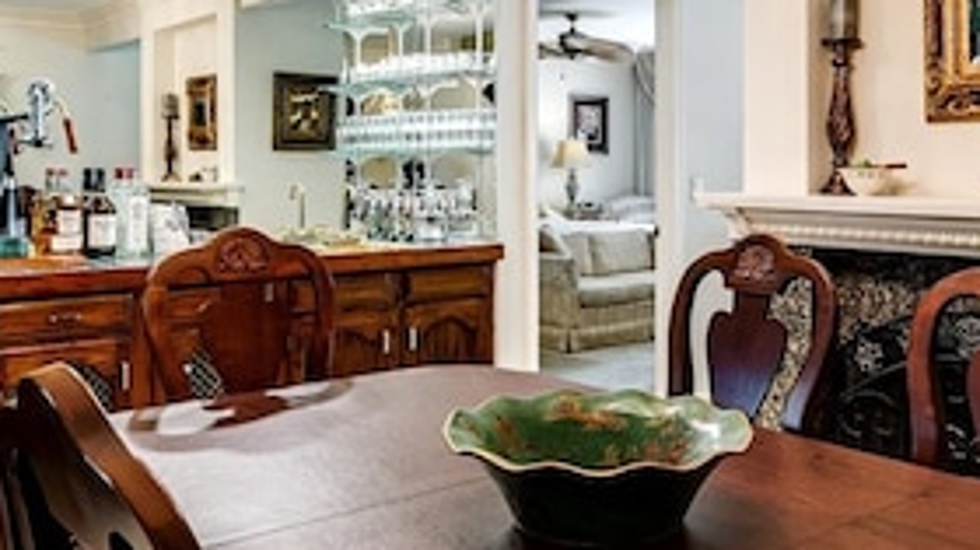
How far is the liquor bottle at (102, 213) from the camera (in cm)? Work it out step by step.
Edge pixels: (98, 167), (101, 259)
Physical size ≈ 31.9 cm
Size in pixels = √((101 - 98)² + (259 - 167)²) = 92 px
Focal length ≈ 1050 px
Distance = focal length · physical size / size in pixels = 1050 · 31.9 / 92 = 364.1 cm
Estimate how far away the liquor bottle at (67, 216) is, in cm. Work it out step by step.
Edge pixels: (64, 165), (66, 256)
Physical size ≈ 31.0 cm
Size in pixels = √((66 - 64)² + (256 - 165)²) = 91 px
Distance = focal length · physical size / size in pixels = 1050 · 31.0 / 91 = 357.7 cm
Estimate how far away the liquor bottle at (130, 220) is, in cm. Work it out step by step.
Edge pixels: (128, 168), (134, 260)
Physical size ≈ 33.7 cm
Size in pixels = √((134 - 128)² + (260 - 168)²) = 92 px
Distance = focal length · physical size / size in pixels = 1050 · 33.7 / 92 = 384.6 cm
